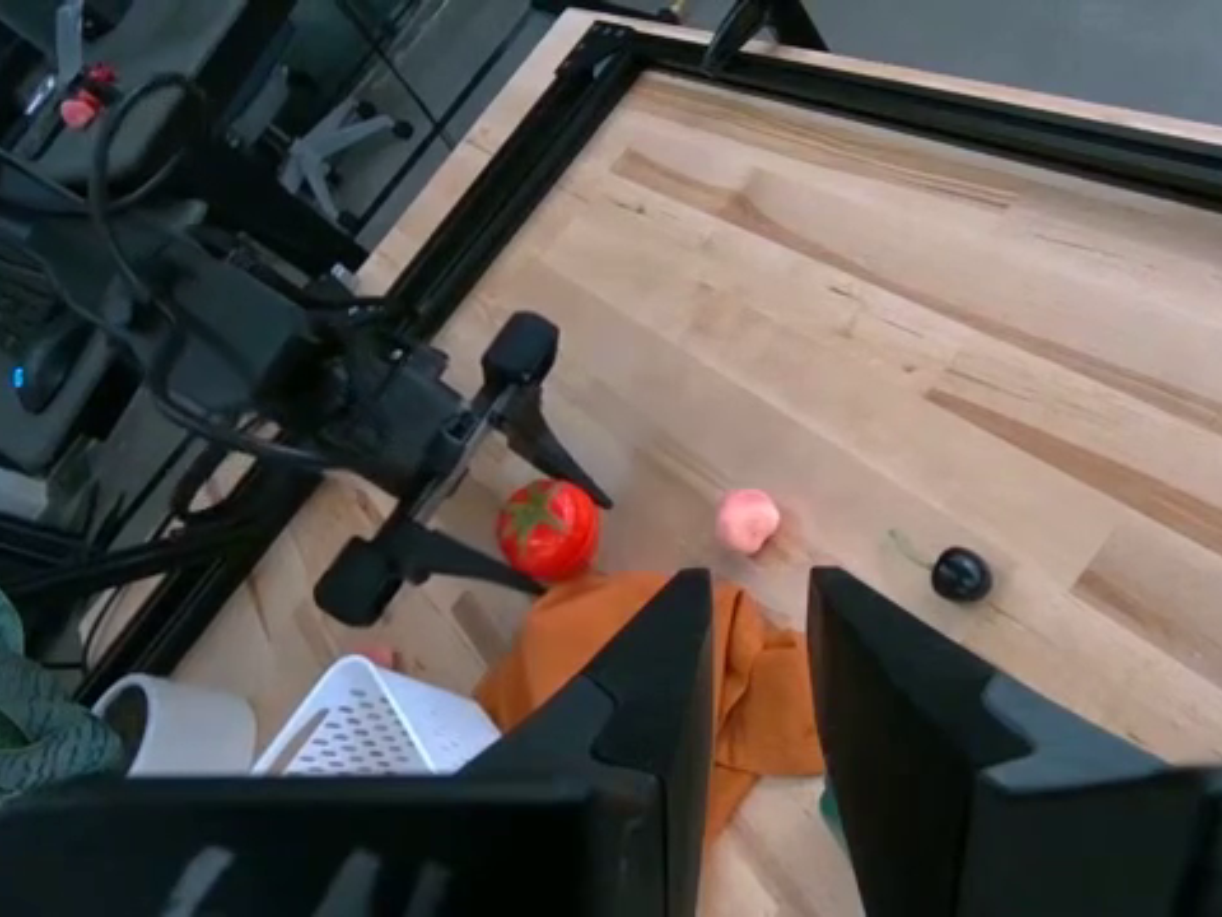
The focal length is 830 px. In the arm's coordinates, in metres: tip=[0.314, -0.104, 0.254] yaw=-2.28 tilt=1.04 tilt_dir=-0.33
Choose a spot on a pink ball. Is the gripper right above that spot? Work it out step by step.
Pink ball: pixel (752, 518)
Where the gripper would land: (1111, 840)
Offset right in the image: about -0.126 m
Offset up in the image: about 0.156 m
Image right, in the arm's axes = (cos(yaw), sin(yaw)) = (cos(-2.28), sin(-2.28)) = (-0.651, -0.759)
Image up, in the arm's axes = (-sin(yaw), cos(yaw)) = (0.759, -0.651)
Move = offset right * image right + offset up * image up = -0.126 * (-0.651, -0.759) + 0.156 * (0.759, -0.651) = (0.200, -0.006) m
New position = tip + move = (0.314, -0.104) + (0.200, -0.006) = (0.514, -0.110) m
Distance to move = sqrt(0.200^2 + (-0.006)^2) = 0.200 m
Lined up (within 0.02 m)? 0.200 >= 0.02, so no
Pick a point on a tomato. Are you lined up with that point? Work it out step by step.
Tomato: pixel (548, 513)
Where the gripper would land: (1111, 840)
Offset right in the image: about -0.222 m
Offset up in the image: about 0.167 m
Image right, in the arm's axes = (cos(yaw), sin(yaw)) = (cos(-2.28), sin(-2.28)) = (-0.651, -0.759)
Image up, in the arm's axes = (-sin(yaw), cos(yaw)) = (0.759, -0.651)
Move = offset right * image right + offset up * image up = -0.222 * (-0.651, -0.759) + 0.167 * (0.759, -0.651) = (0.271, 0.060) m
New position = tip + move = (0.314, -0.104) + (0.271, 0.060) = (0.585, -0.044) m
Distance to move = sqrt(0.271^2 + 0.060^2) = 0.278 m
Lined up (within 0.02 m)? 0.278 >= 0.02, so no
